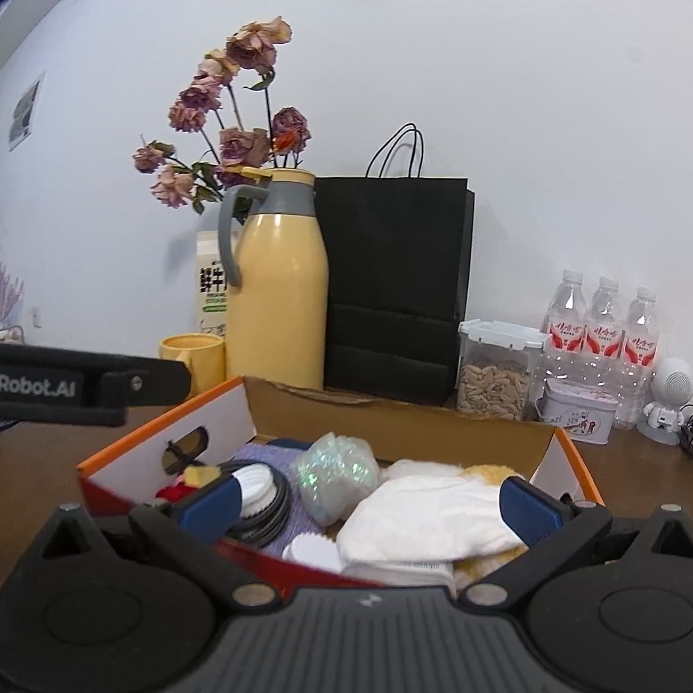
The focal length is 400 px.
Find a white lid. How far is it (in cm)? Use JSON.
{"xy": [497, 333], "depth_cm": 48.8}
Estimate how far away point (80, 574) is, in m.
0.049
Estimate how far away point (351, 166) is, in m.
0.625
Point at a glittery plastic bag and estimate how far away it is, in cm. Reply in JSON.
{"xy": [337, 472], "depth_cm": 24.9}
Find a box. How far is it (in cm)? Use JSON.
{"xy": [242, 410], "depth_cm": 39.5}
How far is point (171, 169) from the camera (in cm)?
50.0
